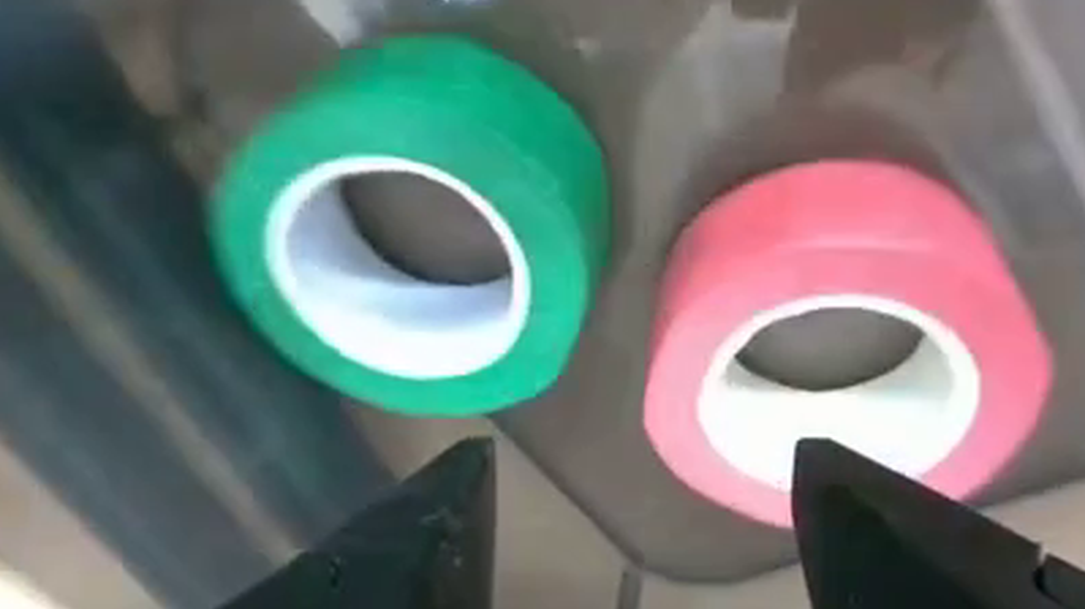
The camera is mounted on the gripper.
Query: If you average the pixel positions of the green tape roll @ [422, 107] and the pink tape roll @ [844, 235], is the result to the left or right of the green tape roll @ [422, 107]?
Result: Right.
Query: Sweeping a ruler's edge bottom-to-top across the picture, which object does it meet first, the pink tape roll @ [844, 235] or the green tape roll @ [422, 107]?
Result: The pink tape roll.
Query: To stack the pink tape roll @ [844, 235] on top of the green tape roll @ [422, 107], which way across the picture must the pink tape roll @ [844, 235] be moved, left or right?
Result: Left.
